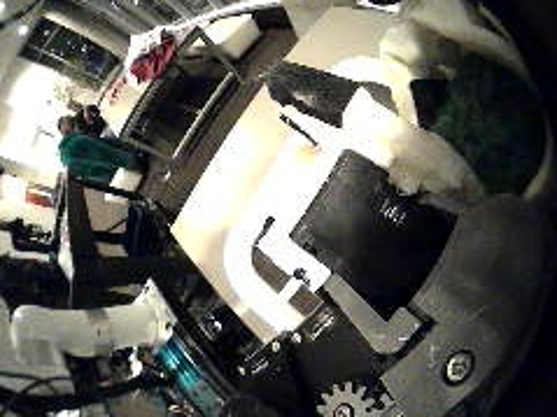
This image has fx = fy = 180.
Say how far the surface at column 154, row 66 is from the surface at column 189, row 99. Answer in centimeters.
Answer: ~88.0 cm
What's the camera depth reading for the surface at column 154, row 66? Answer in centimeters.
Answer: About 72.8 cm from the camera.
please estimate depth for the surface at column 215, row 245
Answer in centimeters.
Answer: 36.8 cm, roughly.
Which is farther out, the surface at column 131, row 99 or the surface at column 189, row 99?
Answer: The surface at column 189, row 99 is farther.
For this image, determine the depth of the surface at column 161, row 220. Answer in centimeters.
Answer: Close to 102.6 cm.
Check whether the distance from the camera to the surface at column 110, row 206 is below 70 cm.
Answer: nope
What's the camera's distance to the surface at column 196, row 255? Answer in centimeters.
Answer: Roughly 37.9 cm.
